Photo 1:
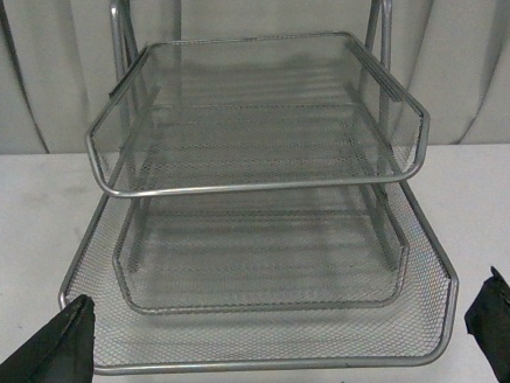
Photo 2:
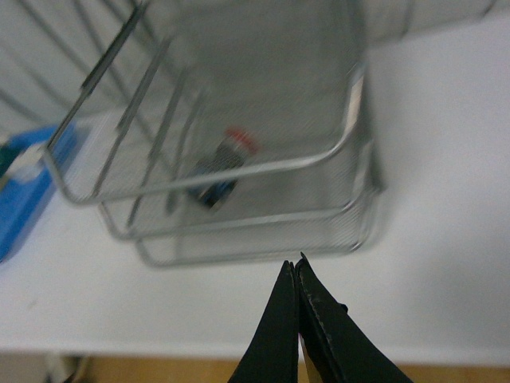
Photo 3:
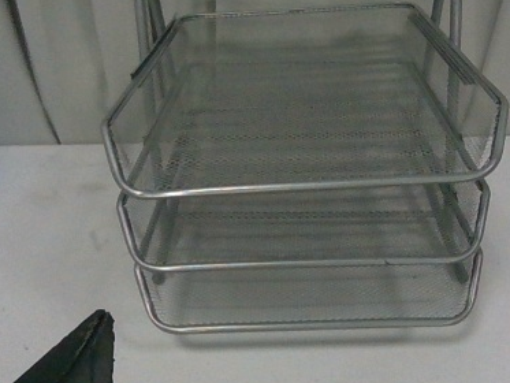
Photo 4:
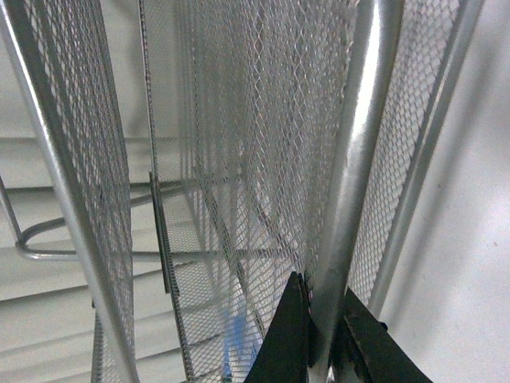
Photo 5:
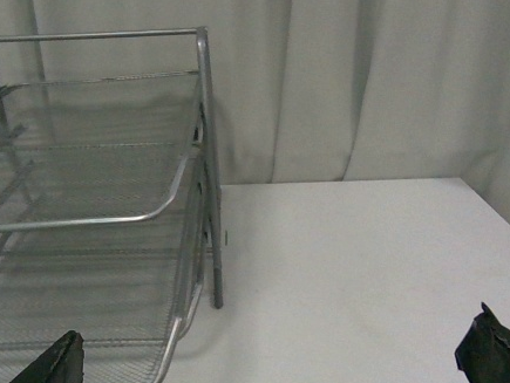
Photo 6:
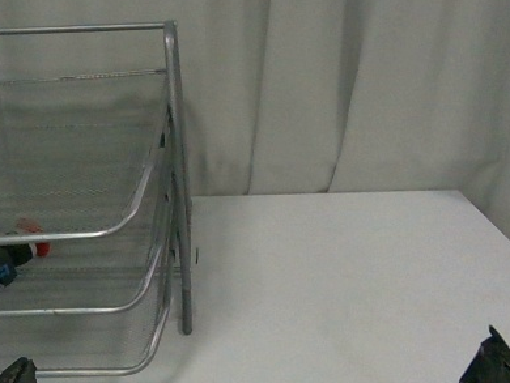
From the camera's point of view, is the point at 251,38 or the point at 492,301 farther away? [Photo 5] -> the point at 251,38
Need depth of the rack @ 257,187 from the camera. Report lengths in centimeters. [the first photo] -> 34 cm
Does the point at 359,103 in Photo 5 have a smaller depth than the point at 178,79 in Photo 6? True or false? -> false
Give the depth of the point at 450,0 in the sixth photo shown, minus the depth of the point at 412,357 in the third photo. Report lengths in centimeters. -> 22 cm
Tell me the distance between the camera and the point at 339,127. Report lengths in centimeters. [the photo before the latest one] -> 70 cm
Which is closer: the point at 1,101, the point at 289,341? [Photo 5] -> the point at 289,341
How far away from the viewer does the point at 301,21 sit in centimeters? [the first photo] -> 63 cm
